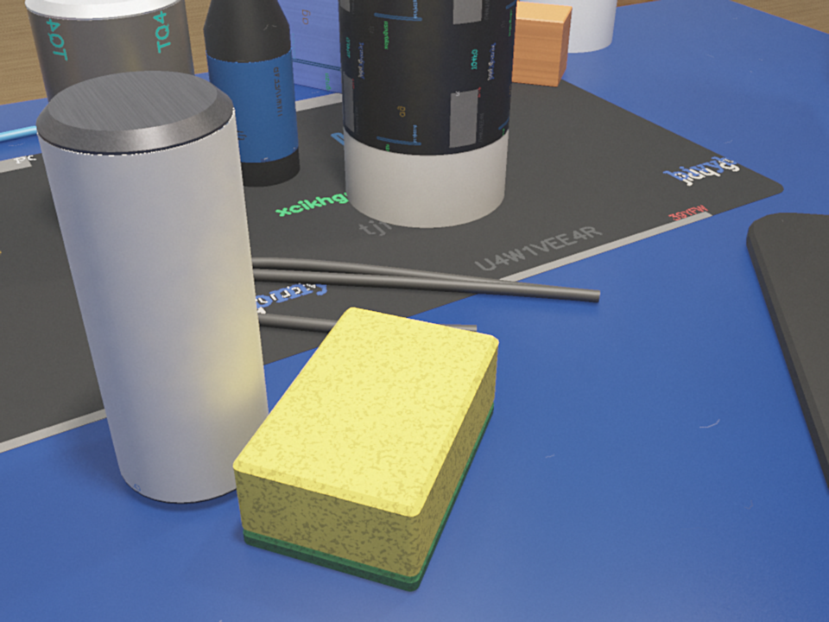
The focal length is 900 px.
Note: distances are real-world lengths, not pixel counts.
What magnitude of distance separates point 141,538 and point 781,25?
0.690 metres

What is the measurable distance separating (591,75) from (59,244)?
0.395 meters

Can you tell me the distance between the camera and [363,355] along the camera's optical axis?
1.031ft

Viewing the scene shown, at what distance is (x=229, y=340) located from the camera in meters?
0.274

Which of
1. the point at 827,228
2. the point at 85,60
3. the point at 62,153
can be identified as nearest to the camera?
the point at 62,153

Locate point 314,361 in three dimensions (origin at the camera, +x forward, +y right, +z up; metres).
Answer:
(0.311, -0.034, -0.017)

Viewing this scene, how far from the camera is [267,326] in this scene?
1.270ft

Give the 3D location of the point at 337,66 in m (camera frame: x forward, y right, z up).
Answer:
(0.611, -0.052, 0.166)

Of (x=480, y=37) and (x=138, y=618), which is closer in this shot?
(x=138, y=618)

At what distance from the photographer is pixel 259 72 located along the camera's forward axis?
466mm

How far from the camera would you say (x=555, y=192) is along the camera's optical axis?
1.635 ft

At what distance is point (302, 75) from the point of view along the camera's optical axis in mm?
629

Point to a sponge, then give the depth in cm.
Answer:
(370, 447), 27.5 cm

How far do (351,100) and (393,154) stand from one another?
3.5cm

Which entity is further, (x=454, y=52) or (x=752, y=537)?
(x=454, y=52)

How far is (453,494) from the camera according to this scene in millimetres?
301

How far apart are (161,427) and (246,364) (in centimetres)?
3.2

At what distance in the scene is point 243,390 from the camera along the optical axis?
28.8cm

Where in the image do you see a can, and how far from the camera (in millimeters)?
(161, 273), 249 millimeters
